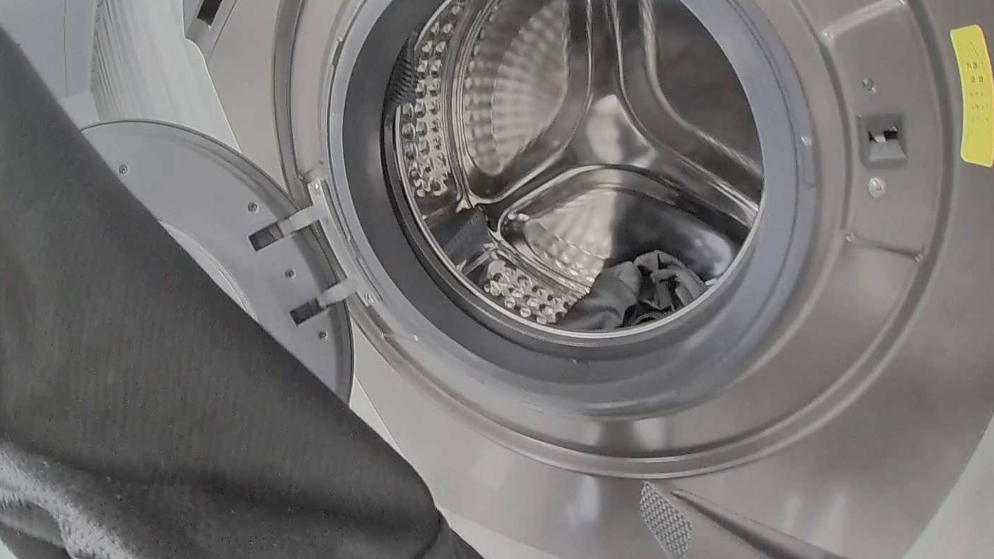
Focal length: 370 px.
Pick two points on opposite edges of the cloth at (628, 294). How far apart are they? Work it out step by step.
True size ≈ 15.9 cm
Opposite edges: (560, 319), (691, 272)
Size in the image = √((691 - 560)² + (319 - 272)²) = 139 px
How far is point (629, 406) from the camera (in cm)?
23.1
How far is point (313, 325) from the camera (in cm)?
32.6
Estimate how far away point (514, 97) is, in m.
0.464
